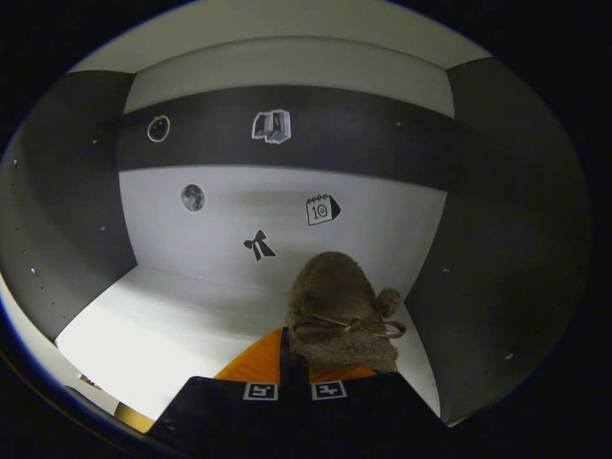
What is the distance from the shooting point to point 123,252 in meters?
0.255

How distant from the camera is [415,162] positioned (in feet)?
0.705

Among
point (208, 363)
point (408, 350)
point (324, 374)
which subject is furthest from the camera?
point (408, 350)

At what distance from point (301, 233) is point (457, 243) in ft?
0.658

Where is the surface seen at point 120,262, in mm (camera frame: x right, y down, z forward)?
(-330, 64, 245)

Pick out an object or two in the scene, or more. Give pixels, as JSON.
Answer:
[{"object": "bow", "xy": [355, 324]}]

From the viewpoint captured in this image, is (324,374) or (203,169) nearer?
(324,374)

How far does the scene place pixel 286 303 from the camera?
11.24 inches

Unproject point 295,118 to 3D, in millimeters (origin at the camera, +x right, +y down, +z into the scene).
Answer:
(-10, -145, 201)

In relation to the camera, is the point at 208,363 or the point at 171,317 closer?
the point at 208,363

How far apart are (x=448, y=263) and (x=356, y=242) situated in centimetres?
13.0

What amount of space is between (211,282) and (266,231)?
5.88 inches

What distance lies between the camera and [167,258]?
28.4cm

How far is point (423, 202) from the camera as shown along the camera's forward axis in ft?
0.770

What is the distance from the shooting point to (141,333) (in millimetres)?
165

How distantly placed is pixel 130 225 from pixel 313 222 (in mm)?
319

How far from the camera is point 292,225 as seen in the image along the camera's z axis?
0.839 feet

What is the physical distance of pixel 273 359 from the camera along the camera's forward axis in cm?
8.9
